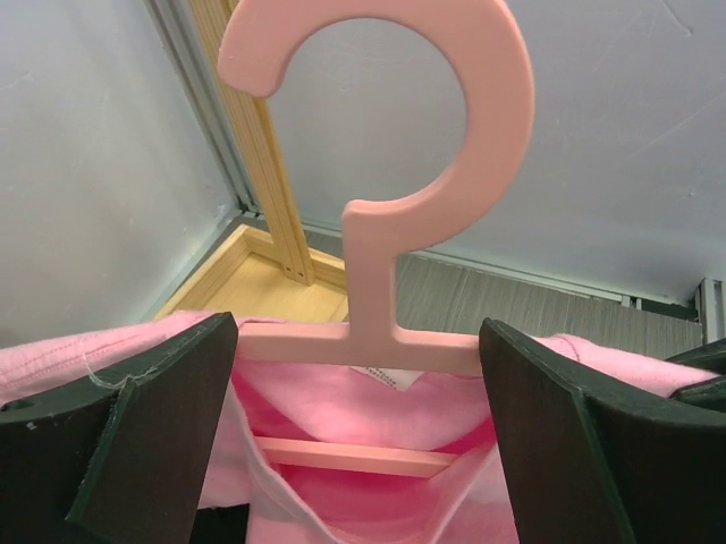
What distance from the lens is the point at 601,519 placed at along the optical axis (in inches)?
2.97

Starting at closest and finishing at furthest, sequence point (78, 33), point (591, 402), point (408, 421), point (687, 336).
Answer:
point (591, 402) < point (408, 421) < point (78, 33) < point (687, 336)

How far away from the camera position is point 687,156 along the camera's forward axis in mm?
471

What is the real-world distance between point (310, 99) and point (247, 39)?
1.770 feet

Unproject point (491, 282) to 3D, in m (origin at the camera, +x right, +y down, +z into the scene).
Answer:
(0.180, 0.012, 0.621)

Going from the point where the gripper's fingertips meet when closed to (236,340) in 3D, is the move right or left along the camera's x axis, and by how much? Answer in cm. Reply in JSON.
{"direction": "left", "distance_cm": 4.1}

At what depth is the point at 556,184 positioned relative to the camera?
553 millimetres

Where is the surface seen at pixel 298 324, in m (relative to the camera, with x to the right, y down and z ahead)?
(-0.023, 0.018, 0.162)

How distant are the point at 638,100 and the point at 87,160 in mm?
627

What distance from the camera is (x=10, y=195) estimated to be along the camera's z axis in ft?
1.55

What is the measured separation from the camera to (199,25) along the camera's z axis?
379mm

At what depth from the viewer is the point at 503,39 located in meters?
0.09

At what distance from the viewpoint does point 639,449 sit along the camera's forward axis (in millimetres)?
64

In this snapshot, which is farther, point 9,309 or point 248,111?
point 9,309

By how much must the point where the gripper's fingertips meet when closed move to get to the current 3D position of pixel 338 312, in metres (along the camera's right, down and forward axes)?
(-0.028, 0.030, 0.408)

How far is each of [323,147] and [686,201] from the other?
471 millimetres

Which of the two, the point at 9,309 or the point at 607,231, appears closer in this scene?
the point at 9,309

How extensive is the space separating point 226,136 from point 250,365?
0.62 metres

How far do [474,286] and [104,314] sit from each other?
20.48 inches

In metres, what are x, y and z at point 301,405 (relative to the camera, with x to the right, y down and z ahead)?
(-0.028, 0.059, 0.200)

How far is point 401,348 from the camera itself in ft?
0.50

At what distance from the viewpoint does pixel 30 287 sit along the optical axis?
51.5cm

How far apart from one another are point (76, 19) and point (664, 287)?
80.3 centimetres

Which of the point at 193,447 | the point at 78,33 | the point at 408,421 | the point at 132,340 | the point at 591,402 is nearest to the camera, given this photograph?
the point at 591,402

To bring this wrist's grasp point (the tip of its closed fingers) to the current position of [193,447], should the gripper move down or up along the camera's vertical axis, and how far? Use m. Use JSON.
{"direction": "down", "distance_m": 0.027}

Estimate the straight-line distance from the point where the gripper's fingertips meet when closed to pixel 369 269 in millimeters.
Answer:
23
